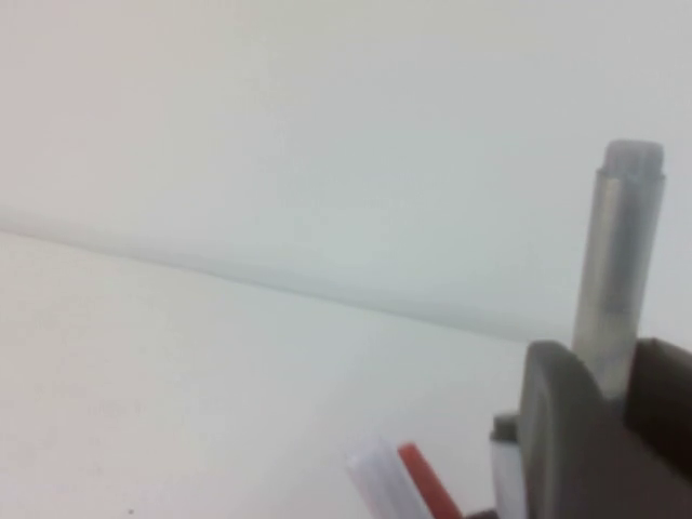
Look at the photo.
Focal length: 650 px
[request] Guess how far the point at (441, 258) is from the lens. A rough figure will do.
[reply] Along the camera's viewing axis, the point at (441, 258) is 47 cm out.
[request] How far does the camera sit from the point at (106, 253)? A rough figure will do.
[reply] The distance between the camera and the point at (106, 253) comes out to 68 cm.
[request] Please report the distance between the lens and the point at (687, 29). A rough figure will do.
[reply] The distance between the lens and the point at (687, 29) is 33 cm.
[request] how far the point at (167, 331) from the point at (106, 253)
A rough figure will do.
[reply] The straight-line distance between the point at (167, 331) and the point at (106, 253) is 18 cm.
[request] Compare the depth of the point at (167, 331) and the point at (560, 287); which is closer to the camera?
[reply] The nearer to the camera, of the point at (167, 331) and the point at (560, 287), is the point at (560, 287).
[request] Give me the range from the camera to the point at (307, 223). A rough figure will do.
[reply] The distance between the lens and the point at (307, 223) is 52 cm.
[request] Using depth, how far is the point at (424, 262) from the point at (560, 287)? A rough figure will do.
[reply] The distance separating the point at (424, 262) and the point at (560, 287) is roughly 10 cm.
